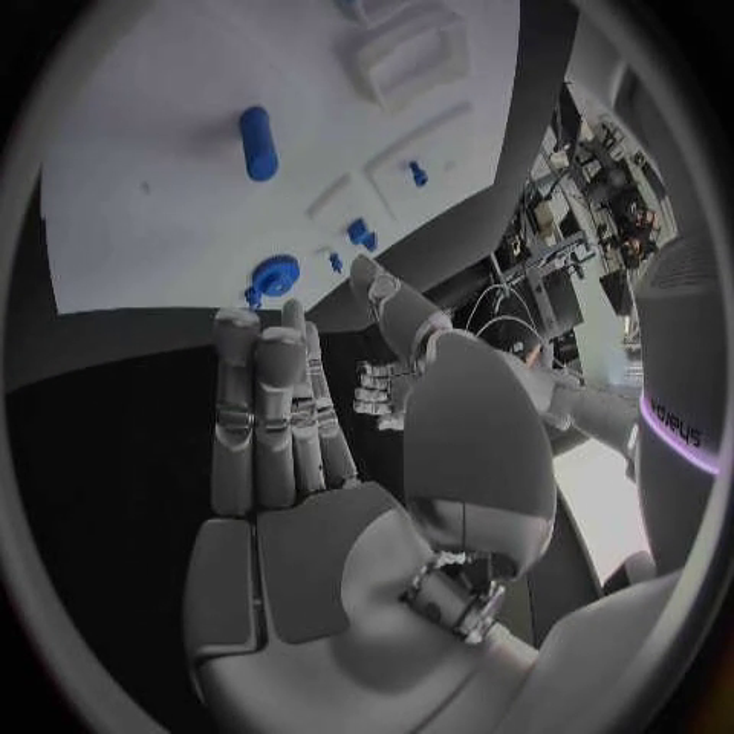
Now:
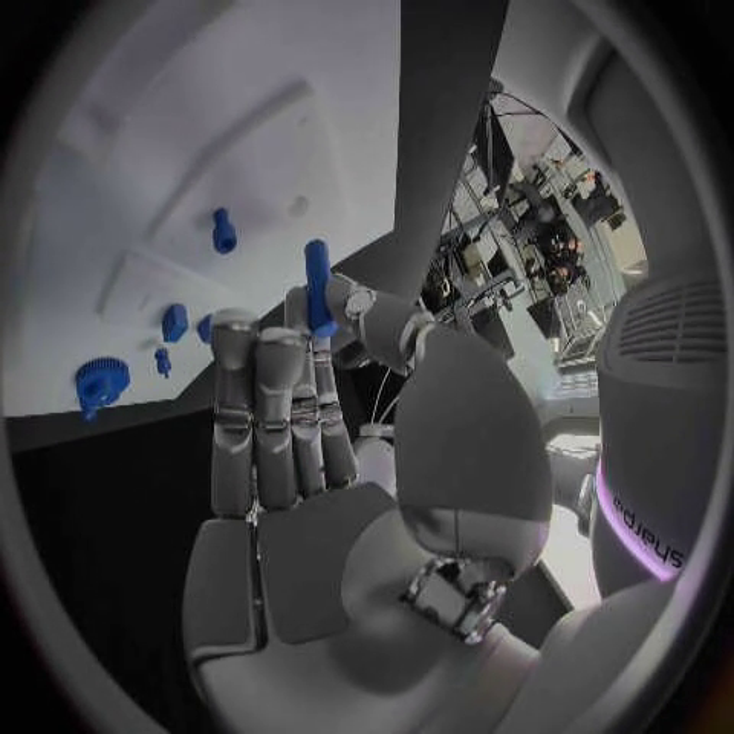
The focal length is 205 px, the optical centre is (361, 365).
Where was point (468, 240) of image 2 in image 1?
[540, 198]
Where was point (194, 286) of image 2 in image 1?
[374, 208]
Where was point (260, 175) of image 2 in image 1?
[439, 147]
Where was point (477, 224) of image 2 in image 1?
[549, 181]
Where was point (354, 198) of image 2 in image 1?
[475, 165]
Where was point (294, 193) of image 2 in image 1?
[449, 159]
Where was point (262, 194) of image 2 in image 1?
[435, 158]
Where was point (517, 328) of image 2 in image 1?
[588, 297]
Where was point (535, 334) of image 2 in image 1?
[606, 307]
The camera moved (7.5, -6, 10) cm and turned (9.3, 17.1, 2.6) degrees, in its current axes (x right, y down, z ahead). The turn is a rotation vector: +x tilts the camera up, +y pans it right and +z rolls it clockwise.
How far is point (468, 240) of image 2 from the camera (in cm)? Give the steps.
Match in image 1: (540, 198)
Lens distortion: too large to triangulate
Depth ≈ 118.1 cm
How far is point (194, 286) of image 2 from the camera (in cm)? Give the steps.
Match in image 1: (374, 208)
Lens distortion: too large to triangulate
Depth ≈ 12.6 cm
